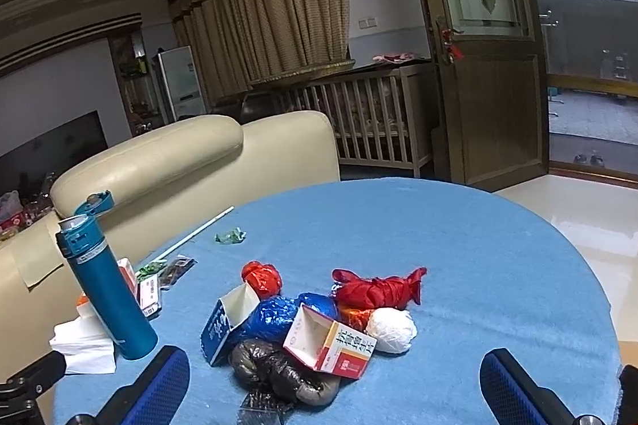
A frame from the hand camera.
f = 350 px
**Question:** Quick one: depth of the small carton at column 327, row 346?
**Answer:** 29.9 cm

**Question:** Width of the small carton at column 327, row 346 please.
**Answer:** 4.7 cm

